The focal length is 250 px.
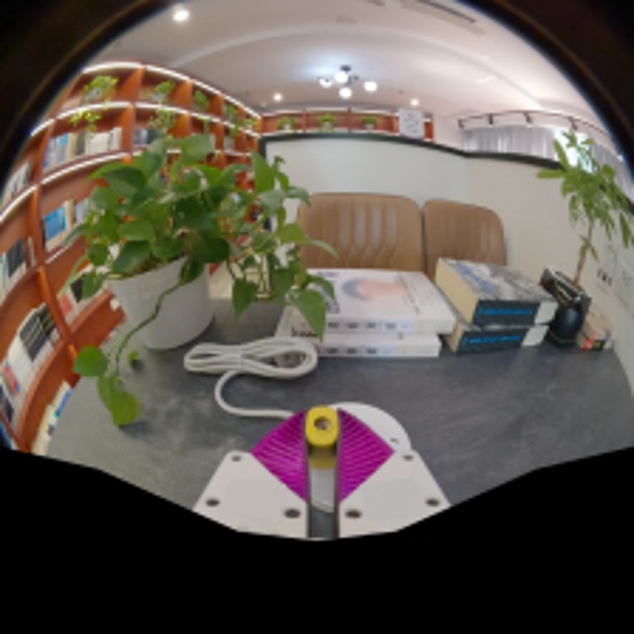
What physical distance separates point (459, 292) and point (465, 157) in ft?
4.21

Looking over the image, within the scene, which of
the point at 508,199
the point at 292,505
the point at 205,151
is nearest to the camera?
the point at 292,505

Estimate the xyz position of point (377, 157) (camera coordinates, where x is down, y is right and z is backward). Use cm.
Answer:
(-83.7, 31.7, -107.9)

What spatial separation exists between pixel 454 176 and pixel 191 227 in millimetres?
1426

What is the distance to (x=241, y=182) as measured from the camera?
10.726 ft

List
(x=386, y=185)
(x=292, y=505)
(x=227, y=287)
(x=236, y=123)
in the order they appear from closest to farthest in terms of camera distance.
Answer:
(x=292, y=505) → (x=386, y=185) → (x=227, y=287) → (x=236, y=123)

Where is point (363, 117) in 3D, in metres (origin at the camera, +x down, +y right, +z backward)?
(-3.633, 0.843, -3.353)

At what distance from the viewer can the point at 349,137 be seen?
3.396 feet

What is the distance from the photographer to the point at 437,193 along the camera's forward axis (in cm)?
114.4

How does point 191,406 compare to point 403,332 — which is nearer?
point 191,406

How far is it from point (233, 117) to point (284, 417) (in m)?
3.71

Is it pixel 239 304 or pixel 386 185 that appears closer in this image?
pixel 239 304

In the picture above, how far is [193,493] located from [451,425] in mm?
260

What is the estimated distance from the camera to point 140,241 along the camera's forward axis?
19.0 cm

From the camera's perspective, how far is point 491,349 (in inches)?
11.67

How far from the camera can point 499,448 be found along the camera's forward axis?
17.3 centimetres

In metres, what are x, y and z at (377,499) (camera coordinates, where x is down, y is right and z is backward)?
(0.064, 0.021, -0.067)

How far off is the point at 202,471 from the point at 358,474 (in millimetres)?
173

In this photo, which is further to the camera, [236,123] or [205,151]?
[236,123]

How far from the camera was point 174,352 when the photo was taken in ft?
1.05

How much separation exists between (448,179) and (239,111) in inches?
129.22

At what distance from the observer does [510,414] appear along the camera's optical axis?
20.4 cm

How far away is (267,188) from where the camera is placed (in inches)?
11.31
